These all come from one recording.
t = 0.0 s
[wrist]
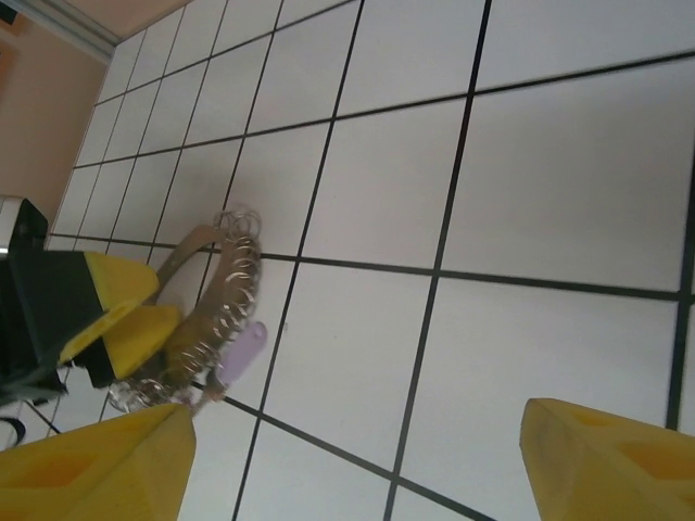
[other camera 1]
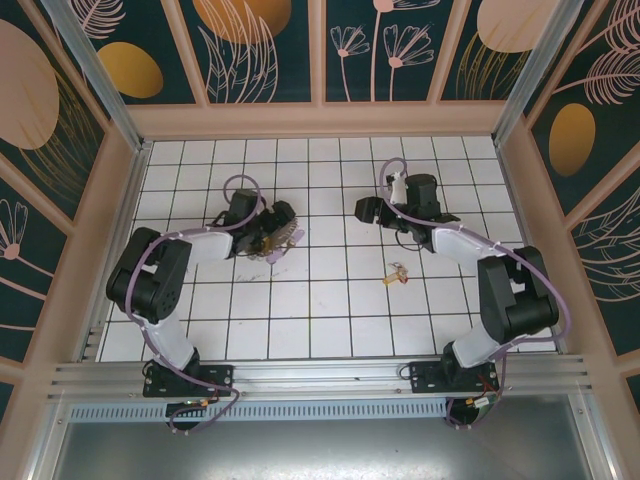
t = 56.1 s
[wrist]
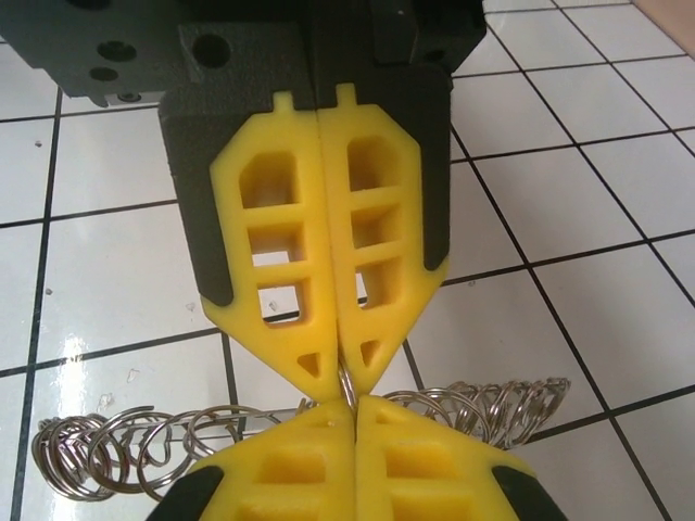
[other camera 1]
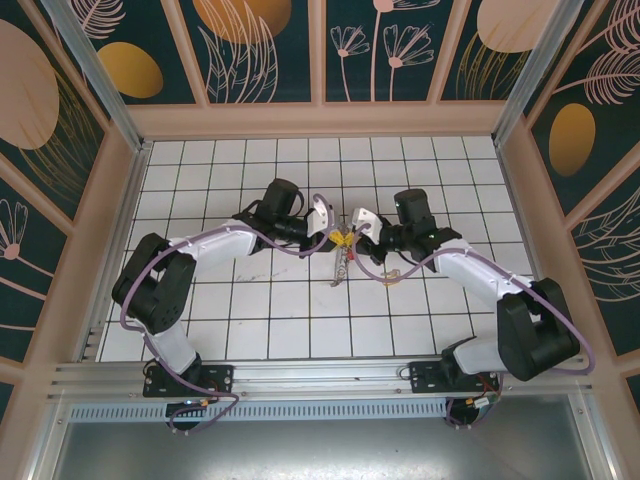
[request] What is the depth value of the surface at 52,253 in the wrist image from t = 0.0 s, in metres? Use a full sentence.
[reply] The distance between the lens and the surface at 52,253 in the wrist image from t = 0.0 s is 0.221 meters.
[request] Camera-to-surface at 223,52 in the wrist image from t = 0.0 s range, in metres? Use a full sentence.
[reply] The surface at 223,52 in the wrist image from t = 0.0 s appears at a camera distance of 0.425 meters.
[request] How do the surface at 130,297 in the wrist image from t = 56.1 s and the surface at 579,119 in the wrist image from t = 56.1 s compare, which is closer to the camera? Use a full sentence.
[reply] When the surface at 130,297 in the wrist image from t = 56.1 s and the surface at 579,119 in the wrist image from t = 56.1 s are compared by distance to the camera, the closer is the surface at 130,297 in the wrist image from t = 56.1 s.
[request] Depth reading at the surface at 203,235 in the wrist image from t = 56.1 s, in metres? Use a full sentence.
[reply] Along the camera's viewing axis, the surface at 203,235 in the wrist image from t = 56.1 s is 0.078 meters out.
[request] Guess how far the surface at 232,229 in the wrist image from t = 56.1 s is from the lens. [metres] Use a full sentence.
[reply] The estimated depth of the surface at 232,229 in the wrist image from t = 56.1 s from the camera is 0.079 meters.
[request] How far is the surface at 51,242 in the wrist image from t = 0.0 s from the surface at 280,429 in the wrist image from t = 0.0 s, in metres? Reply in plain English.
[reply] Straight-line distance, the surface at 51,242 in the wrist image from t = 0.0 s to the surface at 280,429 in the wrist image from t = 0.0 s: 0.521 meters.
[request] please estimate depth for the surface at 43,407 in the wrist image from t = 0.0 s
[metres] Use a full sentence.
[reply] The distance between the camera and the surface at 43,407 in the wrist image from t = 0.0 s comes out to 0.462 meters.
